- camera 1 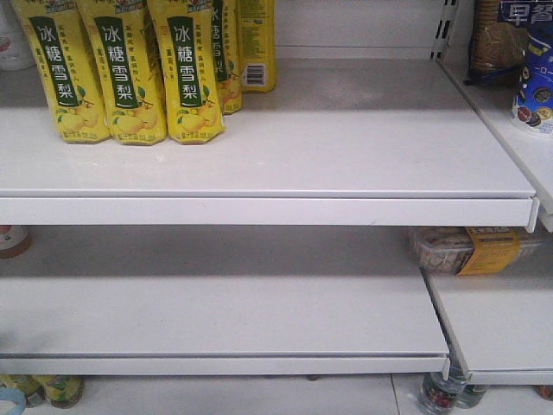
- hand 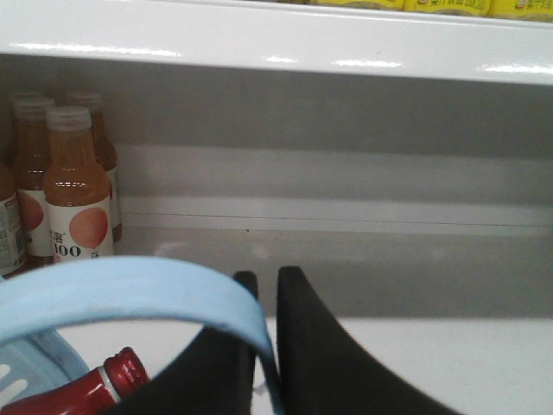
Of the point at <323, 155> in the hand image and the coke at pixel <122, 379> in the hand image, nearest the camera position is the coke at pixel <122, 379> in the hand image.
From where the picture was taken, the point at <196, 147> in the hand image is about 23 in away.
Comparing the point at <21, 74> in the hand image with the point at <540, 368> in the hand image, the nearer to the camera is the point at <540, 368> in the hand image.
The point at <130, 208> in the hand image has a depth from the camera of 25 in.
